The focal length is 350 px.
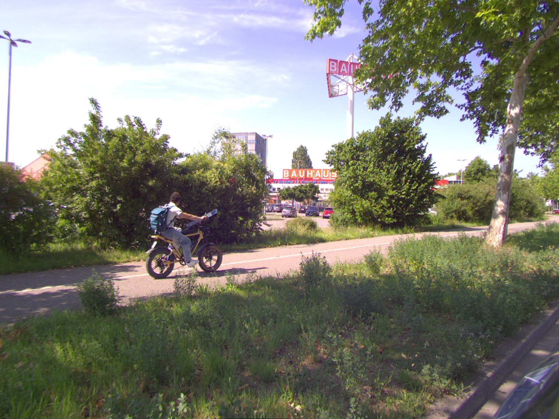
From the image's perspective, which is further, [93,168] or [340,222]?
[340,222]

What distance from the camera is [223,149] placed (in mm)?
12378

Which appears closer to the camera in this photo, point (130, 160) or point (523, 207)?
point (130, 160)

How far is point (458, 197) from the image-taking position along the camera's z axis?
2711 cm

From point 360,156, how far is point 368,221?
15.5 ft

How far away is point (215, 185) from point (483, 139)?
10123 mm

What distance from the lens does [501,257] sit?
8163 mm

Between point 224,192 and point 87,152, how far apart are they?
443 cm

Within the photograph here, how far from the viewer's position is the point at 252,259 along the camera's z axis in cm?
902

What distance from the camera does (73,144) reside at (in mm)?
9026

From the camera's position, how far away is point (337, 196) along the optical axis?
19098 millimetres

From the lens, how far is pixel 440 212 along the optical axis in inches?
1058

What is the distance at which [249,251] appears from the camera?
10.7m

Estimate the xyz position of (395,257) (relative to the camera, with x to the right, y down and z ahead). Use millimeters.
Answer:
(2581, 1038, 7965)

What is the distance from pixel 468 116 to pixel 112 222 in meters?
13.0

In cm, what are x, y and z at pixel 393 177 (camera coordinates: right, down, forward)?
(624, -167, 1957)

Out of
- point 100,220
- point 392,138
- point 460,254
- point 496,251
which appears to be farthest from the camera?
point 392,138

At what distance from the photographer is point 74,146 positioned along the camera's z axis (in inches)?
363

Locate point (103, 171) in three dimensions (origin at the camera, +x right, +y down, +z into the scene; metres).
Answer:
(-4.63, -0.95, 8.85)

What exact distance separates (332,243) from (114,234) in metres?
7.46

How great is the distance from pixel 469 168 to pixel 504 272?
58317 mm

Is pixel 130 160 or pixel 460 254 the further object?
pixel 130 160

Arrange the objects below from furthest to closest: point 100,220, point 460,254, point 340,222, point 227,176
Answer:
point 340,222 > point 227,176 > point 100,220 > point 460,254
